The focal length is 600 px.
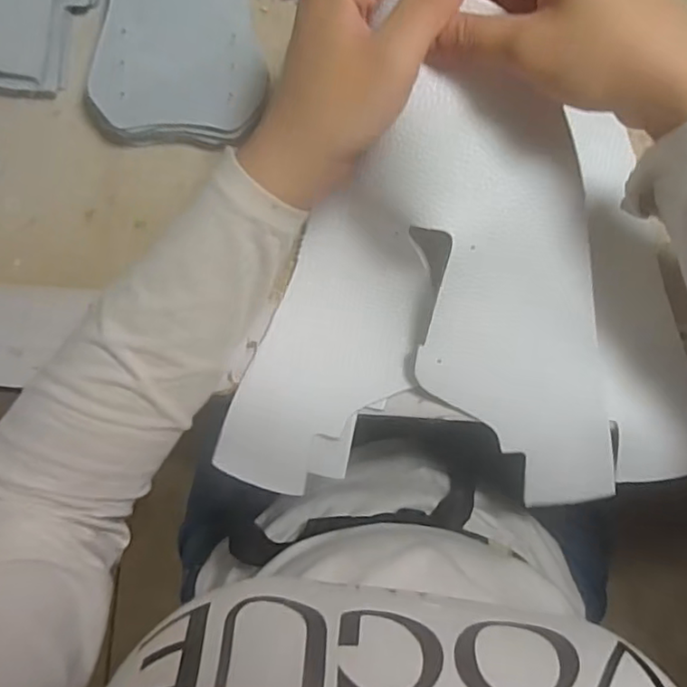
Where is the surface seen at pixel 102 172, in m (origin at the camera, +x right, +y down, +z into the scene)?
(-0.130, -0.097, 0.363)

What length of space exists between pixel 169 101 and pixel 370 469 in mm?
264

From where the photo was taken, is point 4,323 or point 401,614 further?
point 4,323

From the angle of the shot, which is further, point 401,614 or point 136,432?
point 136,432

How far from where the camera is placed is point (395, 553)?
0.333 metres

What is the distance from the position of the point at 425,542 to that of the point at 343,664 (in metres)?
0.136

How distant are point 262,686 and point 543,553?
0.263 m

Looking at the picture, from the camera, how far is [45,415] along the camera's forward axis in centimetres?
30.1

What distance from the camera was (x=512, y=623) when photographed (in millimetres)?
227

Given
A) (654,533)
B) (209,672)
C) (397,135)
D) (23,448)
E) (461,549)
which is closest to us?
(209,672)

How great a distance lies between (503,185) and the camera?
0.259 m

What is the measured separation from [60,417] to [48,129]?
0.172m

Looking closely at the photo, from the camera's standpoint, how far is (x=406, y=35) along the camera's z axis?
0.719 feet

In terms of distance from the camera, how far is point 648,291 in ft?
1.027

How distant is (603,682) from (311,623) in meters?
0.105

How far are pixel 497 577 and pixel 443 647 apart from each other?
0.394 ft

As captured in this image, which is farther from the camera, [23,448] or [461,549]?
[461,549]

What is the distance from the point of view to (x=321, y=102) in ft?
0.761

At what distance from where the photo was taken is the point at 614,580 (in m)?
1.150

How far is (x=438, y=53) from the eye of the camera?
235 millimetres

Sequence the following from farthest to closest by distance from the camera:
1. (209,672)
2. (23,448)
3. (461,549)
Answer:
(461,549)
(23,448)
(209,672)

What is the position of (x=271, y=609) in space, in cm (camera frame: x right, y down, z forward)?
(-2.3, 9.8, 23.4)

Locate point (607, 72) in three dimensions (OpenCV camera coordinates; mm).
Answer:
(95, -96, 196)
